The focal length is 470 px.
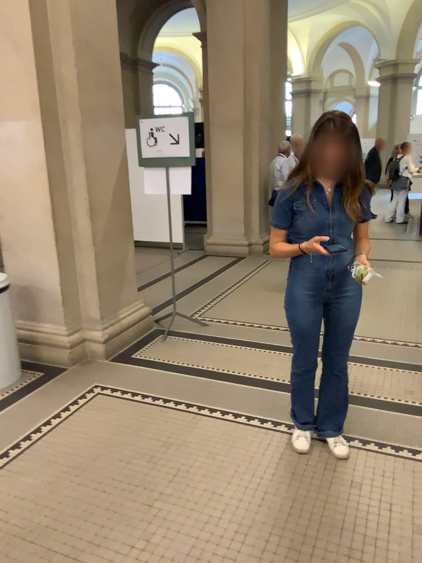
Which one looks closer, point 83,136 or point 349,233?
point 349,233

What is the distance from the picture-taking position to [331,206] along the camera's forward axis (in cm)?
211

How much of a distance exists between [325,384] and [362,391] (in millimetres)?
708

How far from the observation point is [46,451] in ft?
8.04

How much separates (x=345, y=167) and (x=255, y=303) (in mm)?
2761

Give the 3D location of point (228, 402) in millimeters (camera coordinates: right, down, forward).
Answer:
(104, 762, 2898)

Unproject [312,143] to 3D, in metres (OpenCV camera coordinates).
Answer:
(0.43, -0.59, 2.02)

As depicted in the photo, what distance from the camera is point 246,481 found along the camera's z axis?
2.19 metres

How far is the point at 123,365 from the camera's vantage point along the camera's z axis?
344 cm

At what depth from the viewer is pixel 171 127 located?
378 cm

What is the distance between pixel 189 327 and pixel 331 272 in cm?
218

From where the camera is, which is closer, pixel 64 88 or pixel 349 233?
pixel 349 233

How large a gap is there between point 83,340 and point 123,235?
90cm

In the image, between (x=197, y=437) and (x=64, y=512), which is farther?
(x=197, y=437)

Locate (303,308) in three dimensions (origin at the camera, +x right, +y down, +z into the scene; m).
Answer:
(0.43, 0.13, 2.20)

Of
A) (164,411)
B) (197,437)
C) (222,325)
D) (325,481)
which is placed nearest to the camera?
(325,481)

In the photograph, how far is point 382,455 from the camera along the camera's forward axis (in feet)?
7.70

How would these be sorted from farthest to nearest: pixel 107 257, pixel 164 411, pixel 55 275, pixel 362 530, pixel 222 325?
pixel 222 325 → pixel 107 257 → pixel 55 275 → pixel 164 411 → pixel 362 530

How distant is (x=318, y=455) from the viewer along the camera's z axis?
2.37m

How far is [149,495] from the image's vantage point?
2113mm

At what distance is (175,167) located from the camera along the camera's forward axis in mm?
3857

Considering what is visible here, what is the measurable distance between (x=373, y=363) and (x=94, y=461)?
6.73ft

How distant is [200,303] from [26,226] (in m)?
1.92
